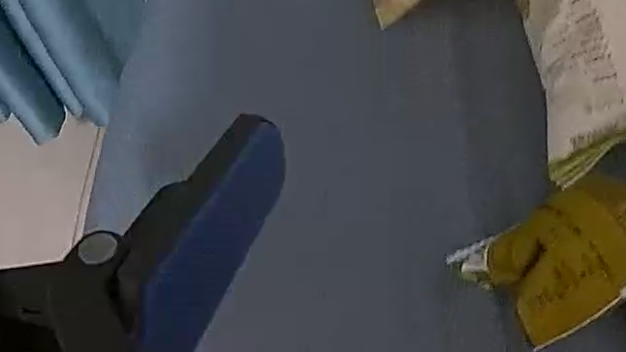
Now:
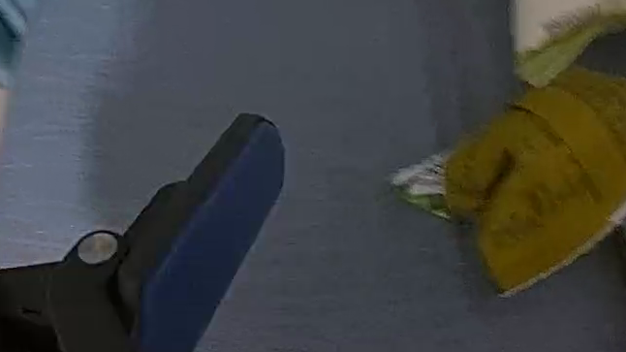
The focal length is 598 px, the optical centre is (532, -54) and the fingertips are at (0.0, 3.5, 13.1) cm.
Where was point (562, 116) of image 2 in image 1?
[582, 212]
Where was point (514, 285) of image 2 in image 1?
[543, 341]
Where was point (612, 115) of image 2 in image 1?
[622, 213]
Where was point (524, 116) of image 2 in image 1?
[552, 212]
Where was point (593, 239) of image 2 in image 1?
[607, 306]
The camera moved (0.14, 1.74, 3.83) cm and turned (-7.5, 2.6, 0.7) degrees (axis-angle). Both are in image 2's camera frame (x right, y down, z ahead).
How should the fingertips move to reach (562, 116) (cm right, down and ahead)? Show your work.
Same point in image 1: (582, 212)
Lens distortion: too large to triangulate
Estimated depth ≈ 13.1 cm
Right of the camera = (x − centre x) × depth / focal length = (562 − 532) × 13.1 / 598 = 0.7 cm
Down from the camera = (y − centre y) × depth / focal length = (116 − (-54)) × 13.1 / 598 = 3.7 cm
From the fingertips = (right, down, depth) − fingertips = (0.7, 3.7, 13.1) − (0.0, 3.5, 13.1) = (0.7, 0.2, 0.0) cm
Would the fingertips close on that exact spot? yes
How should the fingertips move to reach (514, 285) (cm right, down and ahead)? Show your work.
Same point in image 1: (543, 341)
Lens distortion: too large to triangulate
Estimated depth ≈ 11.7 cm
Right of the camera ≈ -0.4 cm
Down from the camera ≈ 7.5 cm
From the fingertips = (right, down, depth) − fingertips = (-0.4, 7.5, 11.7) − (0.0, 3.5, 13.1) = (-0.4, 4.0, -1.4) cm
Would the fingertips close on that exact spot? no
